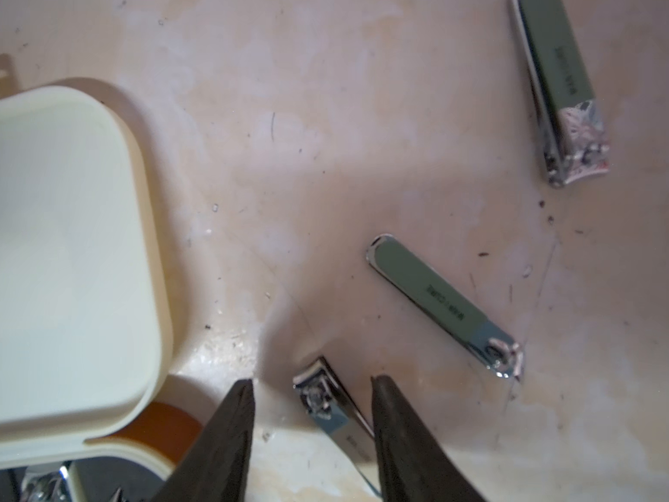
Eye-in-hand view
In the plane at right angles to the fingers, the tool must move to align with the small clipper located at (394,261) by 2.8 centimeters to the right and 3.9 centimeters up.
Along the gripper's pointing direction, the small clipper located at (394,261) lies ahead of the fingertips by 2.1 centimeters.
